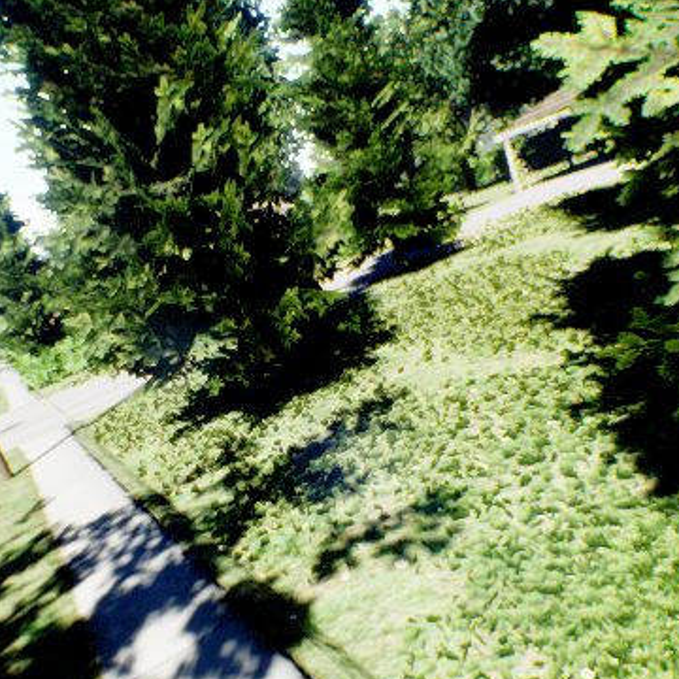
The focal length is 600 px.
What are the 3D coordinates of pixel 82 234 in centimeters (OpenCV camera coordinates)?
(-391, -157, 888)

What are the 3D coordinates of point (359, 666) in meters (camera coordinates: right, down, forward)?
(0.12, 2.10, 3.72)

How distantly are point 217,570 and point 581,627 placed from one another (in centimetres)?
310

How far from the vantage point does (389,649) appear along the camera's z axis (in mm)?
3840

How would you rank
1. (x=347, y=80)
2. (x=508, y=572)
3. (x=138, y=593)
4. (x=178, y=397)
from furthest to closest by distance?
1. (x=347, y=80)
2. (x=178, y=397)
3. (x=138, y=593)
4. (x=508, y=572)

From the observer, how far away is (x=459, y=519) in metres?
5.17

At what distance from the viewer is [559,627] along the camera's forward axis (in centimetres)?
360

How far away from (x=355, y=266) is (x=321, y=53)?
664cm

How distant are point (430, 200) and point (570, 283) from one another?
356 inches

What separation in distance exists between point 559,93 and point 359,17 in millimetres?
18442

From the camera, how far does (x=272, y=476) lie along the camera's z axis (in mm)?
7467

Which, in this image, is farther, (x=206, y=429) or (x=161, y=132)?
(x=206, y=429)

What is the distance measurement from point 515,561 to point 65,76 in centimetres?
850

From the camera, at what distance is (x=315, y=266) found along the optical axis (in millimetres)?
10228

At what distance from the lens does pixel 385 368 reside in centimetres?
1069

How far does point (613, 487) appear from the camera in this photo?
4863 millimetres

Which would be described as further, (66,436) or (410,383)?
(66,436)

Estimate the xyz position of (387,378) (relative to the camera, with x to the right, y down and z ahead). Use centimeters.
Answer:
(73, 68, 1009)

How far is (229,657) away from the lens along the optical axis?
13.3 feet

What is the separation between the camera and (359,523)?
561 cm

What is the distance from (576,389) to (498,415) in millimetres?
889

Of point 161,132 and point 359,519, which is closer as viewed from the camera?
point 359,519

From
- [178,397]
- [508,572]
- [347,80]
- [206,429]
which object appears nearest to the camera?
[508,572]
